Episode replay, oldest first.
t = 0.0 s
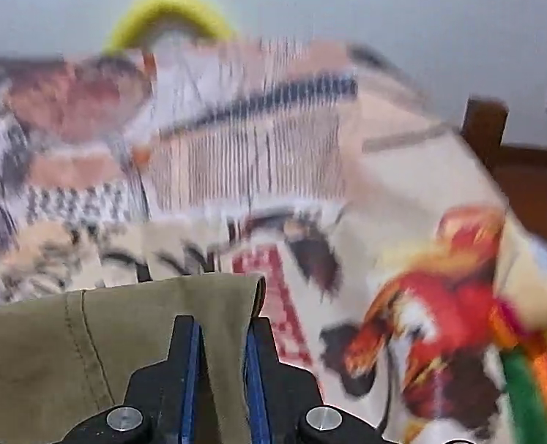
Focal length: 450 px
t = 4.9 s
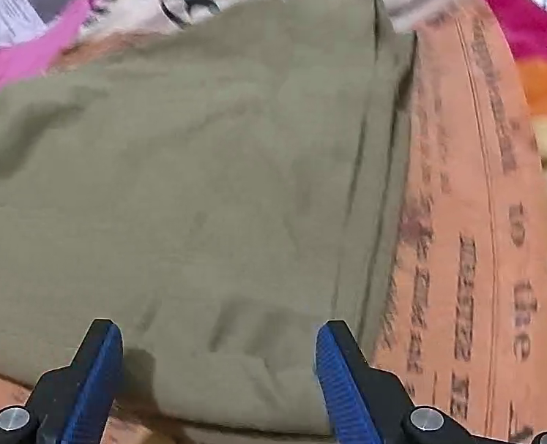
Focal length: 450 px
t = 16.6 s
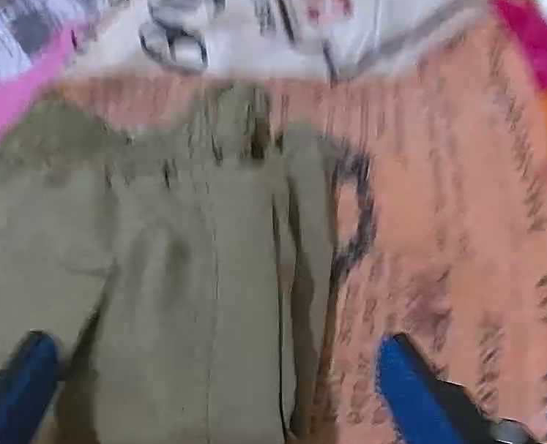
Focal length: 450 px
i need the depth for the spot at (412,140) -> Approx. 261 millimetres.
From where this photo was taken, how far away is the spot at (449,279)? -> Approx. 188 millimetres.
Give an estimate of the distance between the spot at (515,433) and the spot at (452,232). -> Approx. 148 millimetres.
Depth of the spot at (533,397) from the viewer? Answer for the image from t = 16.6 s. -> Approx. 147 millimetres.
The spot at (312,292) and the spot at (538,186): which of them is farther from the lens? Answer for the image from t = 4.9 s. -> The spot at (538,186).
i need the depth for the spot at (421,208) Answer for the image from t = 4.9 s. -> Approx. 218 millimetres.
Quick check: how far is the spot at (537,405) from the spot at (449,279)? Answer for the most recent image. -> Approx. 68 millimetres.
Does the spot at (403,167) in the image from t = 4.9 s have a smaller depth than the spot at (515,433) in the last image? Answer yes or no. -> No.
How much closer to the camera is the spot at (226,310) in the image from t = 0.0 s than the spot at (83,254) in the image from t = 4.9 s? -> 24 millimetres.
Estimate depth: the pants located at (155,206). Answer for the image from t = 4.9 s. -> Approx. 198 millimetres.
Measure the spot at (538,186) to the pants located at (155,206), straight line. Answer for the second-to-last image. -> Approx. 194 millimetres.
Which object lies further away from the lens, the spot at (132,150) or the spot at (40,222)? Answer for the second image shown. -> The spot at (132,150).
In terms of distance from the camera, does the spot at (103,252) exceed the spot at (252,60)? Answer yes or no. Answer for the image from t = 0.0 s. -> No.
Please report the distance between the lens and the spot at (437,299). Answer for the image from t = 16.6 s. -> Approx. 181 millimetres.
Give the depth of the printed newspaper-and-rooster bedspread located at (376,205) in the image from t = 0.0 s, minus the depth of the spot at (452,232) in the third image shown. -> 133 millimetres.
